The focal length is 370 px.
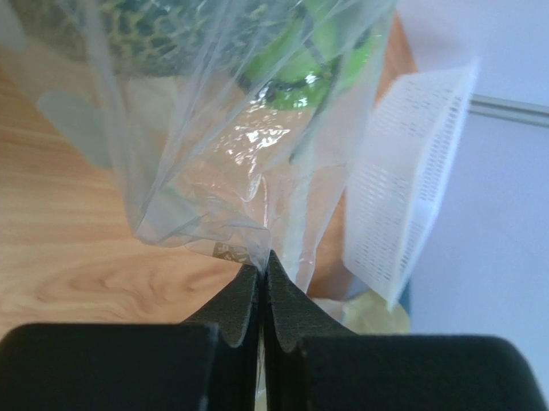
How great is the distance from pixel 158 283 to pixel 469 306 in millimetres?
692

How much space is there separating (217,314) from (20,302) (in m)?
0.145

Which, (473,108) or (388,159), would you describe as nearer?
(388,159)

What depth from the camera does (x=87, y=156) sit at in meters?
0.179

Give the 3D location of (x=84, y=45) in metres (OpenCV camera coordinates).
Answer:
(-0.081, -0.068, 0.155)

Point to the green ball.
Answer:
(305, 60)

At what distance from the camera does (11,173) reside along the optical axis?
15.3 centimetres

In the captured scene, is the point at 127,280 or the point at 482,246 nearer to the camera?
the point at 127,280

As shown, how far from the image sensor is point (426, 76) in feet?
1.714

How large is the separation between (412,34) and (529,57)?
0.159 metres

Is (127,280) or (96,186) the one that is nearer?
(96,186)

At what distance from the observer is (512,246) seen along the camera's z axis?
2.344 feet

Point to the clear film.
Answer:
(219, 171)

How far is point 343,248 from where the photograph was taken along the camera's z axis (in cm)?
62.6

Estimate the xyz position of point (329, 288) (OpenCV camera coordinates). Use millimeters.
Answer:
(92, 141, 632)

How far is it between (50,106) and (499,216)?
0.781m

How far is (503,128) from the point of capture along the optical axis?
0.721m

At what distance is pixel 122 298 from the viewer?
0.760 ft

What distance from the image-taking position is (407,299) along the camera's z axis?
678 mm
